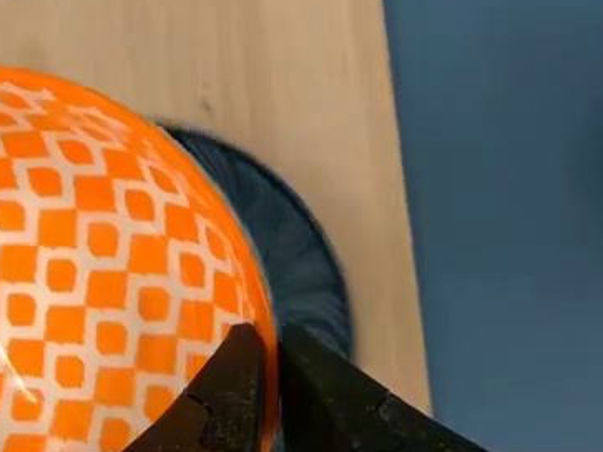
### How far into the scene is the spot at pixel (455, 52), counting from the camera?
251 mm

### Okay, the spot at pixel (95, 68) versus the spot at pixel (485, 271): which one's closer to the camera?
The spot at pixel (95, 68)

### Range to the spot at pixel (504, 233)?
246 mm

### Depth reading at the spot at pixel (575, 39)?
247 mm

